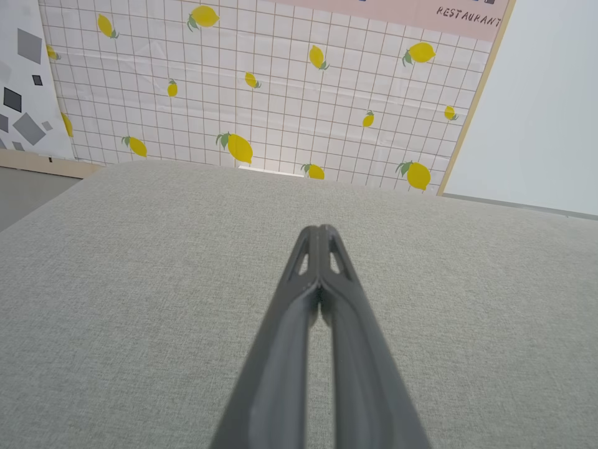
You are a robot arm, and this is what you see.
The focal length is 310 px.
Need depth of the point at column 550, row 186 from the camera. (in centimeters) Maybe 111.2 centimeters.
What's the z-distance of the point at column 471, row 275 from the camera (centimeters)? It's 30.9 centimeters away.
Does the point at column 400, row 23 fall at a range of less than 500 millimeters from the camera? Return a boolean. false
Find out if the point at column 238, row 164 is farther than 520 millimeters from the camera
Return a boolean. true
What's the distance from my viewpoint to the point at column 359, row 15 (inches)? I'd say 29.7 inches.
